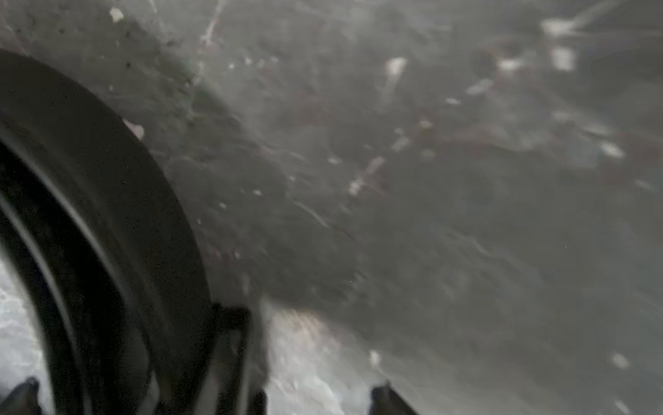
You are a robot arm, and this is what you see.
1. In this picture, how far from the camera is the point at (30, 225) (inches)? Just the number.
2.9
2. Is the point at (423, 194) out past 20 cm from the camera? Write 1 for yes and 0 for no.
0
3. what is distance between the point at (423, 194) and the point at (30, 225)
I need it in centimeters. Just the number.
8.9
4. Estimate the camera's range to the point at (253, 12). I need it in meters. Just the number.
0.095
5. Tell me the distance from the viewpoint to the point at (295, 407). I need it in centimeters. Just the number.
12.9
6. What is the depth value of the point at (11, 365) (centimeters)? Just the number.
12.1
